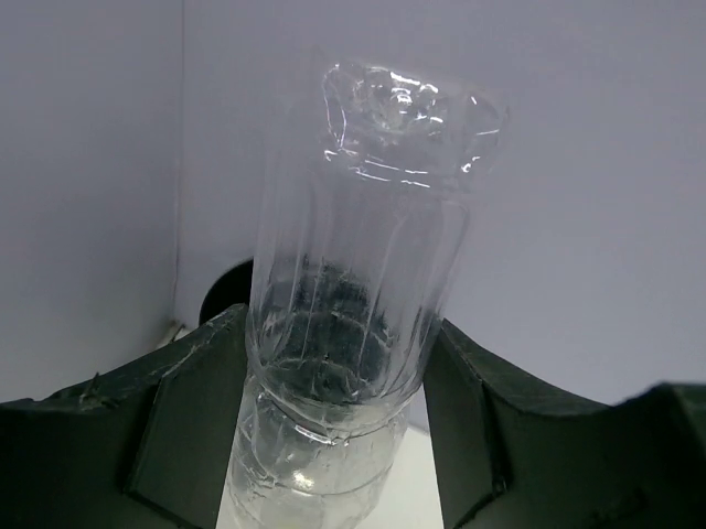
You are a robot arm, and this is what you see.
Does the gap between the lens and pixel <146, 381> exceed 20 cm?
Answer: No.
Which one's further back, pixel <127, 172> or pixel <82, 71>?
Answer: Pixel <127, 172>.
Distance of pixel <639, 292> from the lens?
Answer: ~41.3 cm.
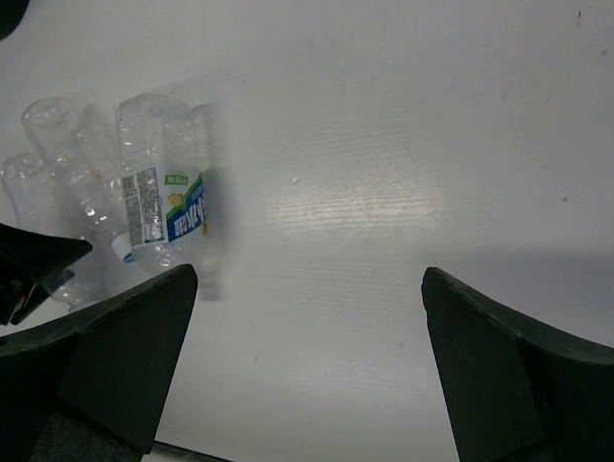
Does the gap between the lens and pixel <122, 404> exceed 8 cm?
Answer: Yes.
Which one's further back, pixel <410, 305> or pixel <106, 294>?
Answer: Pixel <106, 294>.
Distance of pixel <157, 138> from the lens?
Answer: ~36.4 cm.
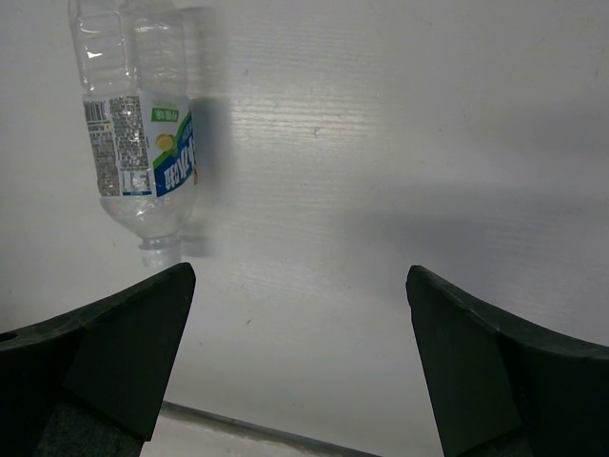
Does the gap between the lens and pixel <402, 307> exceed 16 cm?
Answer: Yes.
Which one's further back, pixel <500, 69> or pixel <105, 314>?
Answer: Pixel <500, 69>.
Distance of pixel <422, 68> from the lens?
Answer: ~24.8 cm.
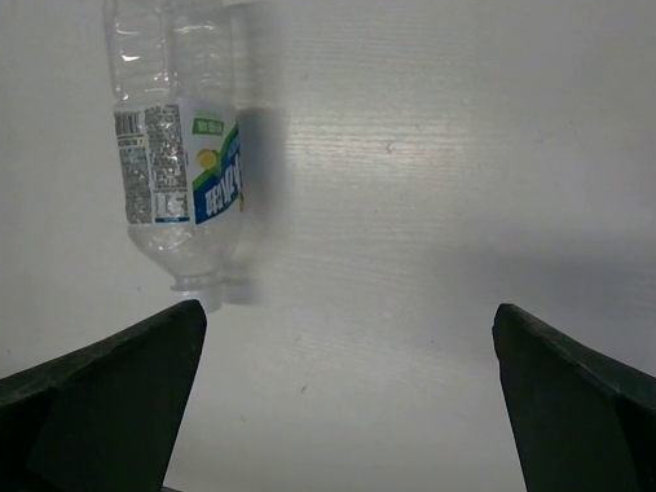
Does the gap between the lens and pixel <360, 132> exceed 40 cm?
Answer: No.
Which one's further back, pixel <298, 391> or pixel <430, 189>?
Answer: Pixel <298, 391>.
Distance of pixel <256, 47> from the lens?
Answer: ~32.7 cm.
